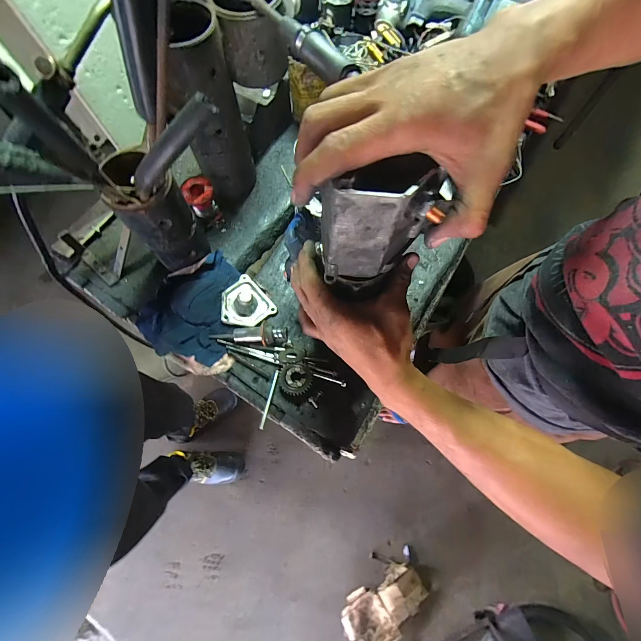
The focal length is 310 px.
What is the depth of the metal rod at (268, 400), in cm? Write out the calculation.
Opposite edges: (278, 369), (260, 430)
Physical size ≈ 8.7 cm
Size in the image = √((278 − 260)² + (430 − 369)²) = 64 px
Depth = focal length × physical size / size in the image = 310 × 8.7 / 64 = 42.1 cm
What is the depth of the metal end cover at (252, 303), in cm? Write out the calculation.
Opposite edges: (240, 275), (276, 314)
Physical size ≈ 8.2 cm
Size in the image = √((276 − 240)² + (314 − 275)²) = 53 px
Depth = focal length × physical size / size in the image = 310 × 8.2 / 53 = 48.0 cm
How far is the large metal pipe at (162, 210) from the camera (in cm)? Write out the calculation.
Opposite edges: (110, 156), (198, 261)
Physical size ≈ 18.3 cm
Size in the image = √((198 − 110)² + (261 − 156)²) = 137 px
Depth = focal length × physical size / size in the image = 310 × 18.3 / 137 = 41.4 cm
